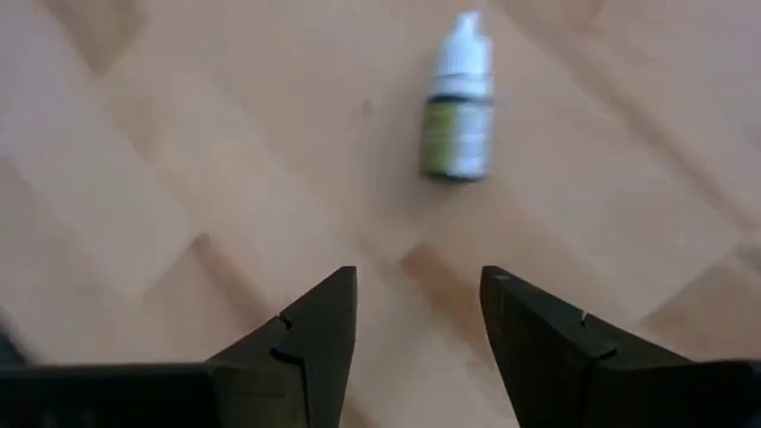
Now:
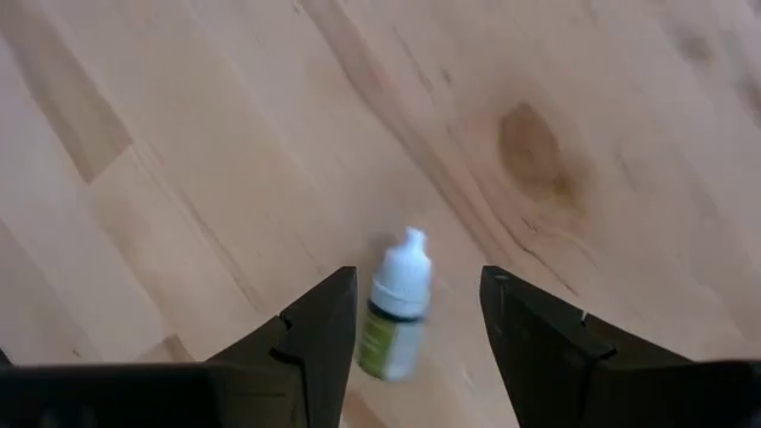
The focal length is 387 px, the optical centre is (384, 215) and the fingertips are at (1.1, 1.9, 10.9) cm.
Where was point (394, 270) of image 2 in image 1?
[448, 51]
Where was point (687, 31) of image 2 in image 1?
out of view
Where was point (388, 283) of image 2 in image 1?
[444, 67]
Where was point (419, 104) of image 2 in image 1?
out of view
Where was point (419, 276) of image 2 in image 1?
[477, 54]
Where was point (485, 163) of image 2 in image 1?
out of view
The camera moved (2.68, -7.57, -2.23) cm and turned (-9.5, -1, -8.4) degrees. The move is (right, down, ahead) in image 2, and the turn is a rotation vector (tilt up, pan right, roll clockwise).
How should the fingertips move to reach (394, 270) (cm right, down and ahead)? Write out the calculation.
Same point in image 1: (448, 51)
Lens distortion: small
Corrected for the turn = (448, 51) rotated by (9.5, 1, 8.4) degrees = (491, -19)
Parallax in y = -19 - 270 = -289 px
Pixels from centre = -19 - 215 = -234 px
Depth = (focal length * move down - pixels from centre * move ahead) / parallax = (387 * (-7.57) - (-234) * (-2.23)) / (-289) = (-2929.59 - 521.82) / (-289) = -3451.41 / (-289) = 11.9 cm
Right of the camera = (x - centre x) * depth / focal length = (394 - 384) * 11.9 / 387 = 0.3 cm
Down from the camera = (y - centre y) * depth / focal length = (270 - 215) * 11.9 / 387 = 1.7 cm
Offset = (right, down, depth) - fingertips = (0.3, 1.7, 11.9) - (1.1, 1.9, 10.9) = (-0.8, -0.2, 1.0) cm
Is that point where the fingertips would close? maybe
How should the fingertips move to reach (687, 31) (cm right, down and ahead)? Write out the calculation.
Same point in image 1: out of view, so can't triangulate
Estimated depth ≈ 10.3 cm
Right of the camera ≈ 8.2 cm
Down from the camera ≈ -5.0 cm
Offset = (right, down, depth) - fingertips = (8.2, -5.0, 10.3) - (1.1, 1.9, 10.9) = (7.1, -6.9, -0.6) cm
Is that point where the fingertips would close? no
